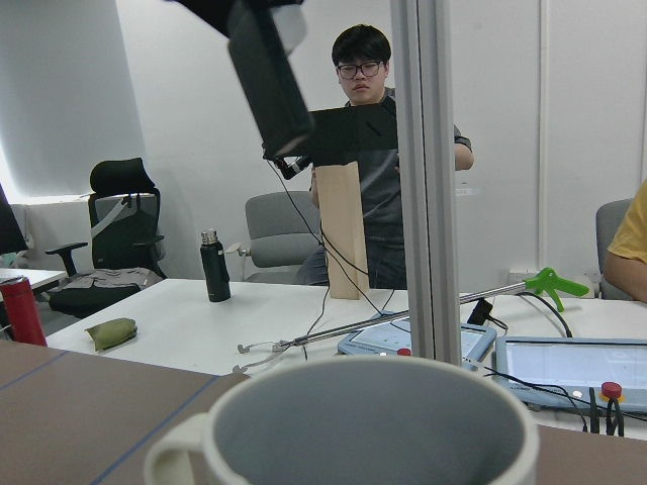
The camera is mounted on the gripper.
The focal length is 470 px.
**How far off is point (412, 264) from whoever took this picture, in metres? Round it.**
Its depth is about 0.59 m.

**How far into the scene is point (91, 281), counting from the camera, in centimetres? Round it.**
280 cm, roughly.

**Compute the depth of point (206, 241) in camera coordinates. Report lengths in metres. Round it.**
Maybe 1.44 m.

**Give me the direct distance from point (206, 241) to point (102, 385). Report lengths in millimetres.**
Close to 645 mm.

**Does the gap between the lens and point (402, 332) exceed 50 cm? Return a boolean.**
true

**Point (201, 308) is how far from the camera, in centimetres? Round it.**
Depth: 144 cm.

